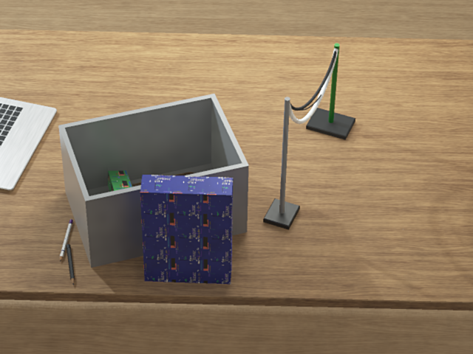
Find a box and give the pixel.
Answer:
(187, 228)

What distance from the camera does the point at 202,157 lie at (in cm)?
354.5

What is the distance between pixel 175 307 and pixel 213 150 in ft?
3.303

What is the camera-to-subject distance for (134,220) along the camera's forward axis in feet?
10.677

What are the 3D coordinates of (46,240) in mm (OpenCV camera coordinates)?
(-446, 150, 3377)

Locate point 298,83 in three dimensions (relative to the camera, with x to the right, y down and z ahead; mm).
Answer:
(165, -247, 3794)

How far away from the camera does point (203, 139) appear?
3.502 meters

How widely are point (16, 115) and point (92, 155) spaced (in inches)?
13.72

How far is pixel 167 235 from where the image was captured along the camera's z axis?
3179mm

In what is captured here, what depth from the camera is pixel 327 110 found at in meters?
3.695

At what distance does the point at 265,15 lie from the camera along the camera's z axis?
17.823 feet

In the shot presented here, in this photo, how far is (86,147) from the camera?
3.399 meters

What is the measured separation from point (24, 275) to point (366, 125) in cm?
97.2

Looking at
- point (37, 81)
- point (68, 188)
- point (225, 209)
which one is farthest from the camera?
point (37, 81)

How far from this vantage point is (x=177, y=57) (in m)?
3.864

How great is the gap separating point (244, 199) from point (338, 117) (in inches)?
18.70

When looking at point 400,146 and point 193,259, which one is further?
point 400,146

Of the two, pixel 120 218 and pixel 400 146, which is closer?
pixel 120 218
